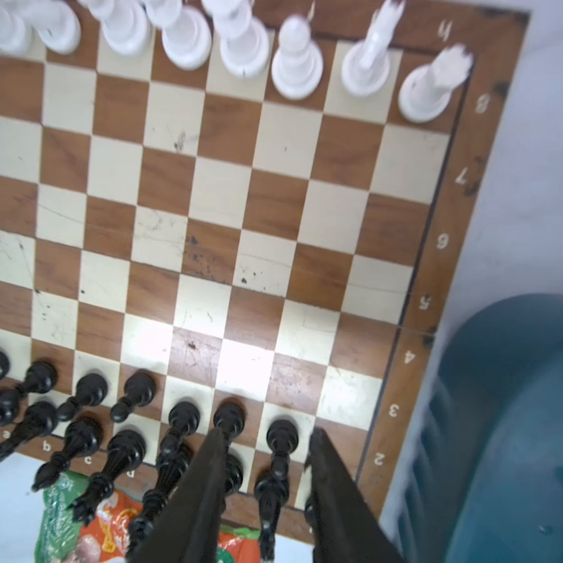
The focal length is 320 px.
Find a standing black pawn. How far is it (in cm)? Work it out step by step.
Pixel: (281, 434)
Endpoints: (255, 485), (289, 493)
Span in pixels = √((289 - 255)² + (493 - 485)²) = 35 px
Physical span ≈ 1.7 cm
Distance from the camera = focal length × physical span / span in pixels = 320 × 1.7 / 35 = 15.5 cm
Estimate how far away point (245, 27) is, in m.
0.106
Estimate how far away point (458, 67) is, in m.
0.098
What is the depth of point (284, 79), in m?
0.123
